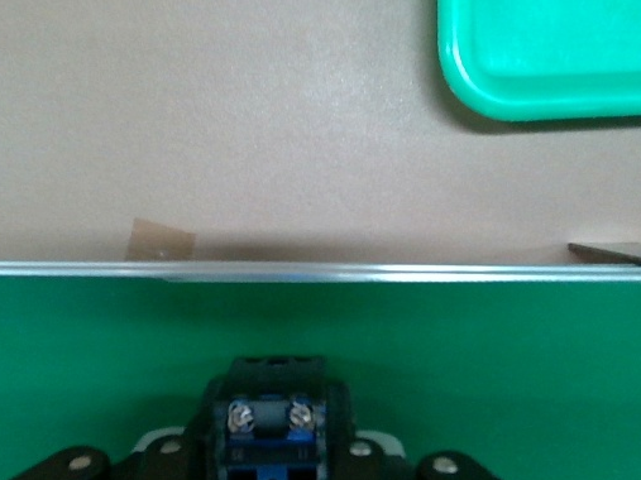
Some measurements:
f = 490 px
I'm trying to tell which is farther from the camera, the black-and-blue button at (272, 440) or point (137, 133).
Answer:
Point (137, 133).
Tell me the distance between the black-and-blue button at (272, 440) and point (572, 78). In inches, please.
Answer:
7.6 in.
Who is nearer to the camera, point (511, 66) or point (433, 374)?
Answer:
Point (433, 374).
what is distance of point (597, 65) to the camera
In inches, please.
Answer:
8.5 in.
